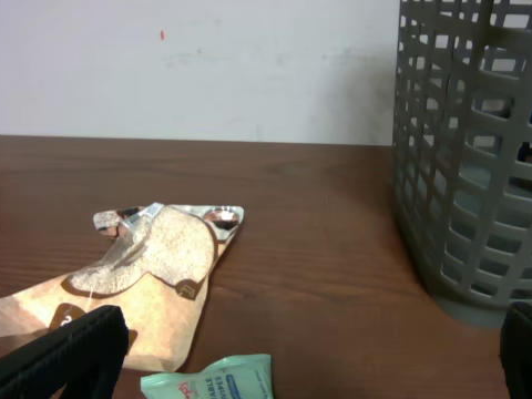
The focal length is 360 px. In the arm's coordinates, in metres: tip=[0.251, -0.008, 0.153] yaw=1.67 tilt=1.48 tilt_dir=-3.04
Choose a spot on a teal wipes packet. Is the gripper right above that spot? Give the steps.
Teal wipes packet: pixel (235, 378)
Going straight down, the gripper lands: below the image
Gap right in the image ~ -0.034 m
Gap up in the image ~ 0.070 m
Image right, in the arm's axes = (cos(yaw), sin(yaw)) = (cos(1.67), sin(1.67)) = (-0.099, 0.995)
Image up, in the arm's axes = (-sin(yaw), cos(yaw)) = (-0.995, -0.099)
Move = gap right * image right + gap up * image up = -0.034 * (-0.099, 0.995) + 0.070 * (-0.995, -0.099) = (-0.066, -0.041) m
Target = tip + move = (0.251, -0.008) + (-0.066, -0.041) = (0.185, -0.049) m
Length of the move = sqrt((-0.066)**2 + (-0.041)**2) = 0.078 m
Lined up (within 0.02 m)? 0.078 >= 0.02, so no
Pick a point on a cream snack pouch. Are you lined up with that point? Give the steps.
Cream snack pouch: pixel (146, 277)
Going straight down, the gripper lands: below the image
Gap right in the image ~ -0.125 m
Gap up in the image ~ 0.165 m
Image right, in the arm's axes = (cos(yaw), sin(yaw)) = (cos(1.67), sin(1.67)) = (-0.099, 0.995)
Image up, in the arm's axes = (-sin(yaw), cos(yaw)) = (-0.995, -0.099)
Move = gap right * image right + gap up * image up = -0.125 * (-0.099, 0.995) + 0.165 * (-0.995, -0.099) = (-0.152, -0.141) m
Target = tip + move = (0.251, -0.008) + (-0.152, -0.141) = (0.099, -0.149) m
Length of the move = sqrt((-0.152)**2 + (-0.141)**2) = 0.207 m
Lined up (within 0.02 m)? 0.207 >= 0.02, so no
